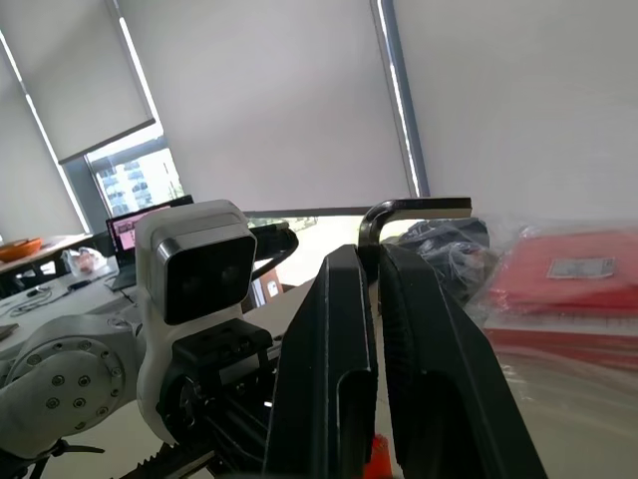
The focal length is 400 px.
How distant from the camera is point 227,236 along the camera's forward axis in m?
0.173

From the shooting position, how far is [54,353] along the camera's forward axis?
0.215 meters

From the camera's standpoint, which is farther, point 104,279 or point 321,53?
point 104,279

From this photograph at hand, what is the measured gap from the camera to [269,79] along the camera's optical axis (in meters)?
1.015

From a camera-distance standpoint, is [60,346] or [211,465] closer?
[211,465]

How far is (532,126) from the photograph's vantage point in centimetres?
67.1

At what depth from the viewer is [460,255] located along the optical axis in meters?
0.517

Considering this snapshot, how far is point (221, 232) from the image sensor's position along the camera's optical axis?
0.174 metres

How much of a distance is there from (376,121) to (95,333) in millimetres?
772

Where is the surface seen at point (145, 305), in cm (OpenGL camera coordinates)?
(-7.9, -3.1, -18.2)

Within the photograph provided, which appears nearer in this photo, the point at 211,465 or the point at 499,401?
the point at 499,401

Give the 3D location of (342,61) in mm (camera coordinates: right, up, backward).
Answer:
(60, 394, -873)

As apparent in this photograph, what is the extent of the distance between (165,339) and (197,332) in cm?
1.5

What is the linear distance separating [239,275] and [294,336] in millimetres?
128

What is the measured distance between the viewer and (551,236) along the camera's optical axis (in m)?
0.544

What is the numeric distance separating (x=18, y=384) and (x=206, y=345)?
113 mm

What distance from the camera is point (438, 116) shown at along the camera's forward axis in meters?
0.788

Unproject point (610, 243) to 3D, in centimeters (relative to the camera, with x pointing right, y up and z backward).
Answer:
(35.5, -0.6, -47.0)

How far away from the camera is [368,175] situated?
94.5cm

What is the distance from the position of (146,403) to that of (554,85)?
71.1 centimetres

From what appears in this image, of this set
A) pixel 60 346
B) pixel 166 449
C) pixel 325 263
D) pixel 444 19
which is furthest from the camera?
pixel 444 19

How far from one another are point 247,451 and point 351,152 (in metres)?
0.868

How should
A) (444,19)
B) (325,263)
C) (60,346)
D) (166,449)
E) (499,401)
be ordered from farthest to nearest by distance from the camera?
1. (444,19)
2. (60,346)
3. (166,449)
4. (325,263)
5. (499,401)
